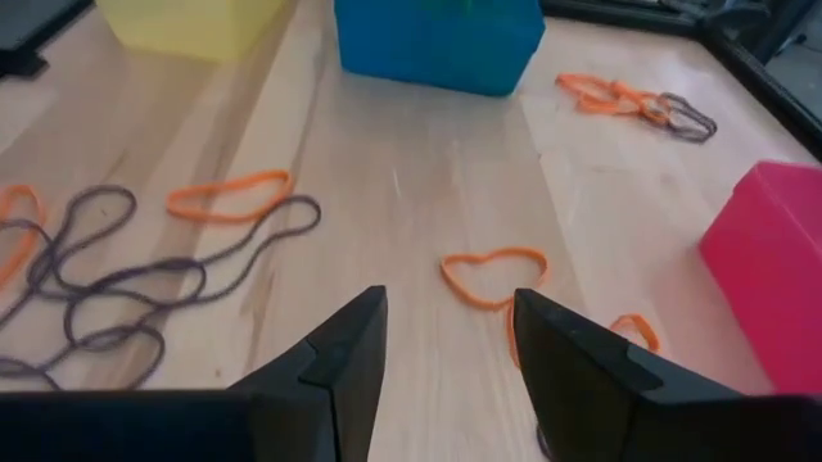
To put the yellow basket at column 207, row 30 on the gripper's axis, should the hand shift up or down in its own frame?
up
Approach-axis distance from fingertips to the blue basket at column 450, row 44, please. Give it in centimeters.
29.5 cm
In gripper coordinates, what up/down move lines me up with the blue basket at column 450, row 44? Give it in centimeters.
8.2 cm up
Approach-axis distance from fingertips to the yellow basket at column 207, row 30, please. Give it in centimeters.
28.6 cm
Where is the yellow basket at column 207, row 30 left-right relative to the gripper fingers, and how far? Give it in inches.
7.2 in to the left
